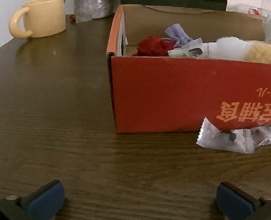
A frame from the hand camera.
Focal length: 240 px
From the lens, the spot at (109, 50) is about 0.175 meters away.
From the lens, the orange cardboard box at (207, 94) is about 0.182 meters away.
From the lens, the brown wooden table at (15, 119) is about 0.230 meters away.
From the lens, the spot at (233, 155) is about 0.184 meters away.
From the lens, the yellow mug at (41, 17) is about 0.443 meters away.
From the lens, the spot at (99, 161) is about 0.184 meters away.
